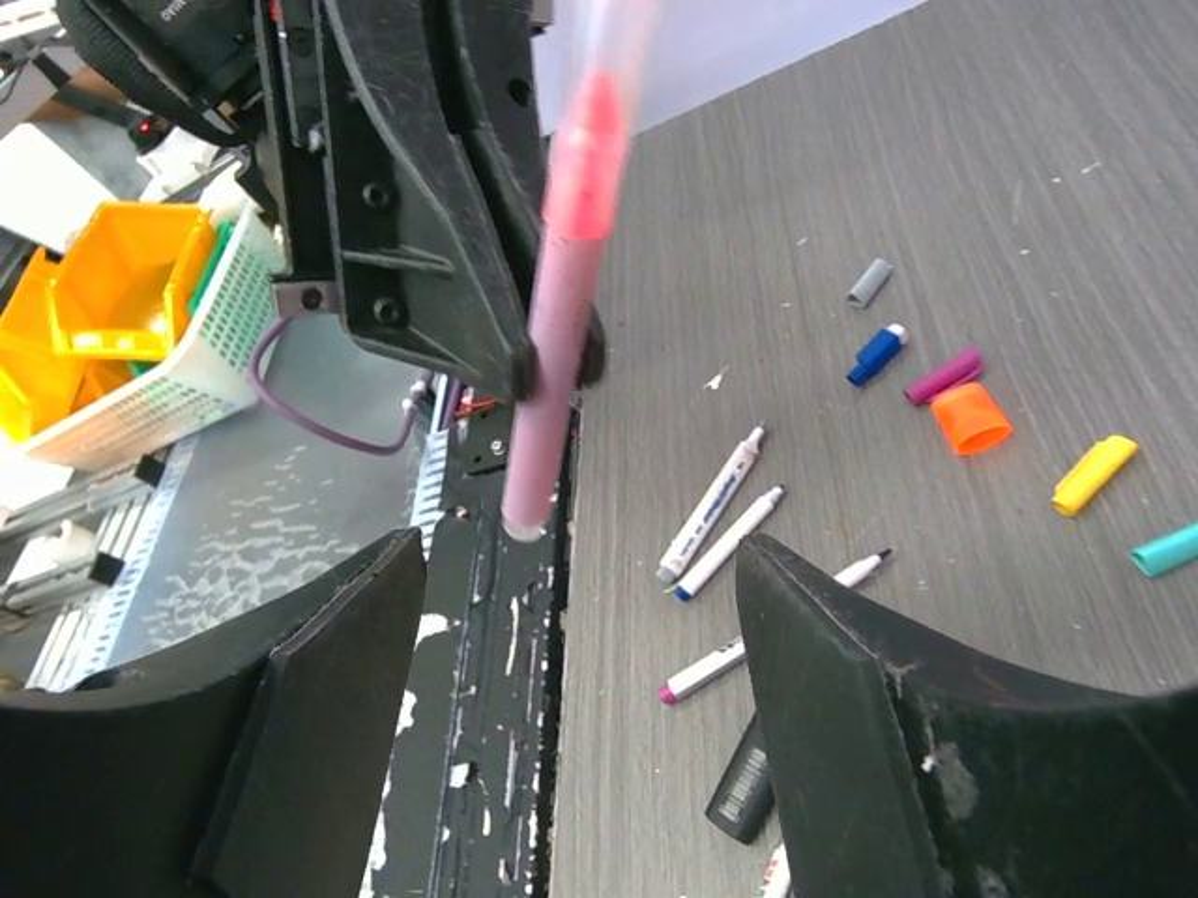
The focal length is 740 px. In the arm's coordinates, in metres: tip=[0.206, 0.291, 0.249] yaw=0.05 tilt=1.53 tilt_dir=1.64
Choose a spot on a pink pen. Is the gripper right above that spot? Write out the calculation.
Pink pen: at (588, 150)
Going straight down, the gripper lands at: (822, 793)
Offset right in the picture ≈ 0.030 m (as if seen from straight overhead; perspective puts the point's pixel left of the landing spot)
Offset up in the picture ≈ 0.039 m
Picture right, in the arm's axes = (cos(yaw), sin(yaw)) = (cos(0.05), sin(0.05)) = (0.999, 0.050)
Picture up, in the arm's axes = (-sin(yaw), cos(yaw)) = (-0.050, 0.999)
Move = offset right × picture right + offset up × picture up = 0.030 × (0.999, 0.050) + 0.039 × (-0.050, 0.999) = (0.028, 0.040) m
Goal = tip + move = (0.206, 0.291) + (0.028, 0.040) = (0.234, 0.331) m
Distance to move = √(0.028² + 0.040²) = 0.049 m
Lined up (within 0.02 m)? 0.049 ≥ 0.02, so no
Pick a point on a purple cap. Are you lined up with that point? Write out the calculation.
Purple cap: at (963, 369)
Going straight down, the gripper lands at: (822, 793)
Offset right in the picture ≈ 0.114 m
Offset up in the picture ≈ 0.193 m
Picture right, in the arm's axes = (cos(yaw), sin(yaw)) = (cos(0.05), sin(0.05)) = (0.999, 0.050)
Picture up, in the arm's axes = (-sin(yaw), cos(yaw)) = (-0.050, 0.999)
Move = offset right × picture right + offset up × picture up = 0.114 × (0.999, 0.050) + 0.193 × (-0.050, 0.999) = (0.104, 0.199) m
Goal = tip + move = (0.206, 0.291) + (0.104, 0.199) = (0.310, 0.490) m
Distance to move = √(0.104² + 0.199²) = 0.225 m
Lined up (within 0.02 m)? 0.225 ≥ 0.02, so no
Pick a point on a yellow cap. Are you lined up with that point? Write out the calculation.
Yellow cap: at (1109, 453)
Going straight down, the gripper lands at: (822, 793)
Offset right in the picture ≈ 0.154 m
Offset up in the picture ≈ 0.121 m
Picture right, in the arm's axes = (cos(yaw), sin(yaw)) = (cos(0.05), sin(0.05)) = (0.999, 0.050)
Picture up, in the arm's axes = (-sin(yaw), cos(yaw)) = (-0.050, 0.999)
Move = offset right × picture right + offset up × picture up = 0.154 × (0.999, 0.050) + 0.121 × (-0.050, 0.999) = (0.148, 0.129) m
Goal = tip + move = (0.206, 0.291) + (0.148, 0.129) = (0.354, 0.420) m
Distance to move = √(0.148² + 0.129²) = 0.196 m
Lined up (within 0.02 m)? 0.196 ≥ 0.02, so no
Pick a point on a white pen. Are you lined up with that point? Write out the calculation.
White pen: at (742, 459)
Going straight down, the gripper lands at: (822, 793)
Offset right in the picture ≈ -0.010 m
Offset up in the picture ≈ 0.180 m
Picture right, in the arm's axes = (cos(yaw), sin(yaw)) = (cos(0.05), sin(0.05)) = (0.999, 0.050)
Picture up, in the arm's axes = (-sin(yaw), cos(yaw)) = (-0.050, 0.999)
Move = offset right × picture right + offset up × picture up = -0.010 × (0.999, 0.050) + 0.180 × (-0.050, 0.999) = (-0.019, 0.179) m
Goal = tip + move = (0.206, 0.291) + (-0.019, 0.179) = (0.187, 0.470) m
Distance to move = √((-0.019)² + 0.179²) = 0.180 m
Lined up (within 0.02 m)? 0.180 ≥ 0.02, so no
